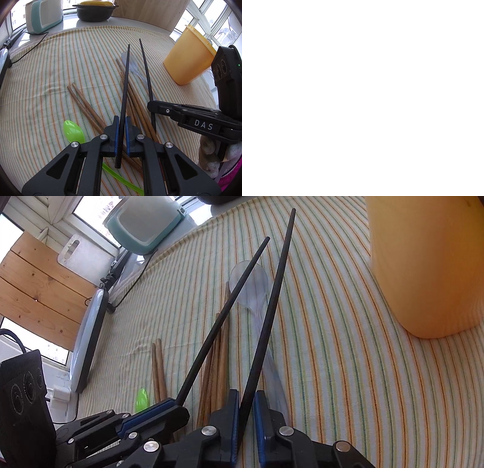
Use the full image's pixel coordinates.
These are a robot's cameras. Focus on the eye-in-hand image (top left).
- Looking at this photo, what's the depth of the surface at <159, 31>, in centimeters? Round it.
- Approx. 43 cm
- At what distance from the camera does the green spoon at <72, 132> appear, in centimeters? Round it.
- Approx. 10 cm
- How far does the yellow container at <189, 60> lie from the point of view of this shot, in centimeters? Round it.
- Approx. 16 cm
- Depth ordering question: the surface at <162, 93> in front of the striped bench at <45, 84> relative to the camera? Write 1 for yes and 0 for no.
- 0
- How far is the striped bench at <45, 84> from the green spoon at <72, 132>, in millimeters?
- Approx. 97 mm
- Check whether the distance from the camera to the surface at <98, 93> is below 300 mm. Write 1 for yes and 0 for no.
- 1
